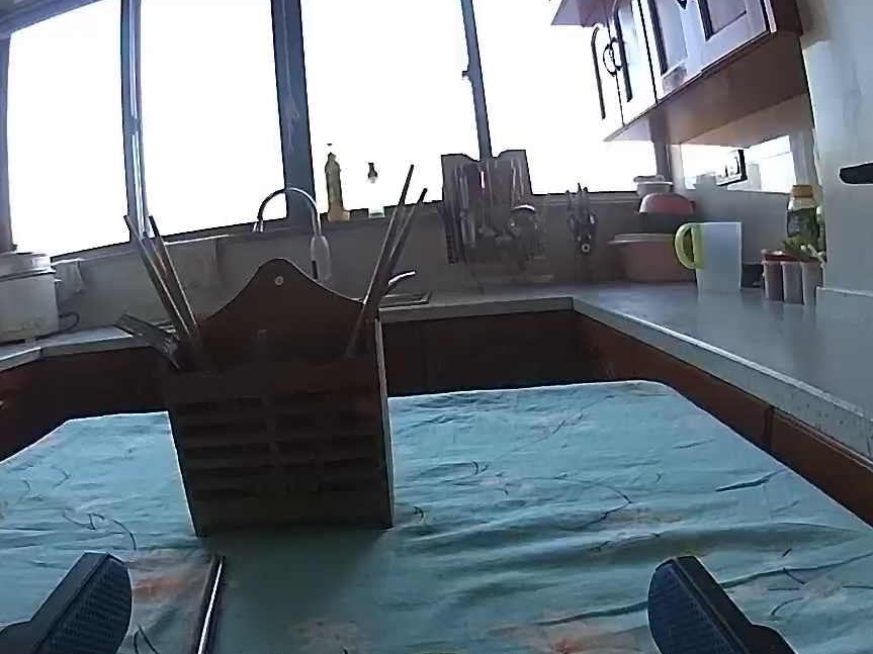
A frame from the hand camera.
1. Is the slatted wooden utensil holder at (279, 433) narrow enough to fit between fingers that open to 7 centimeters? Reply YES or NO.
NO
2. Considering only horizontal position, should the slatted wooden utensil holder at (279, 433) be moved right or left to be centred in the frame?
right
